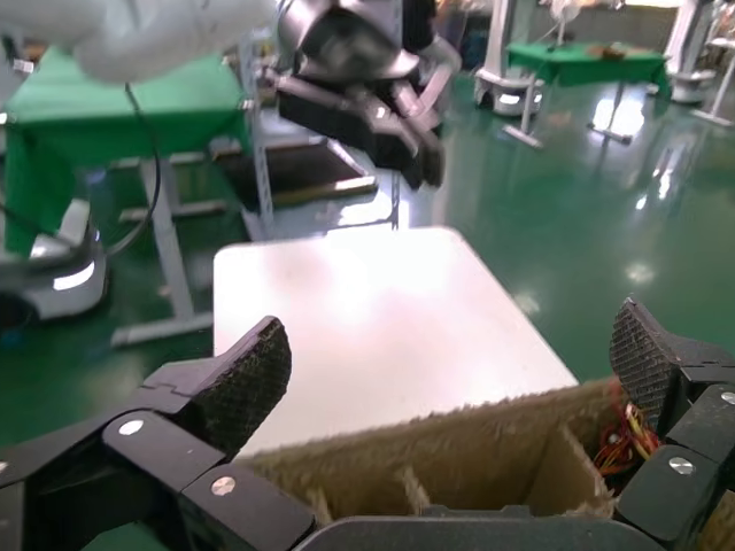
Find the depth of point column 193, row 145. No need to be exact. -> 1.46 metres
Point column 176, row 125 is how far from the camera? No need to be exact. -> 1.41 metres
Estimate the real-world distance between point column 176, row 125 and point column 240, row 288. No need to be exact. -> 0.59 metres
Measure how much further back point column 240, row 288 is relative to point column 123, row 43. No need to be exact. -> 0.58 metres
